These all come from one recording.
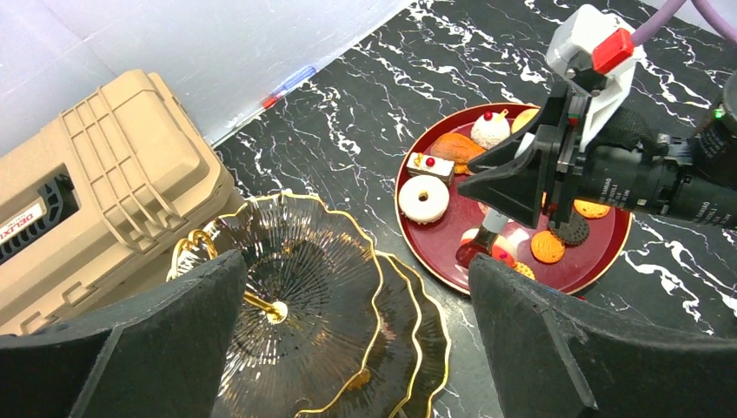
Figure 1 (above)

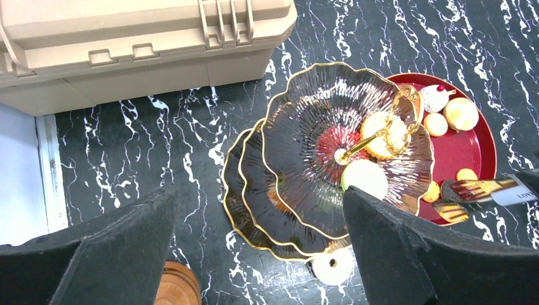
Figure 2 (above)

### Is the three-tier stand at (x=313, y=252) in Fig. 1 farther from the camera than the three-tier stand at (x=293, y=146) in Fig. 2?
Yep

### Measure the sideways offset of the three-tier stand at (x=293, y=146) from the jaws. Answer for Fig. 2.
Right by 2.8 centimeters

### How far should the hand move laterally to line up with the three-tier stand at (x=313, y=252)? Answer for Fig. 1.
Left by 3.4 centimeters

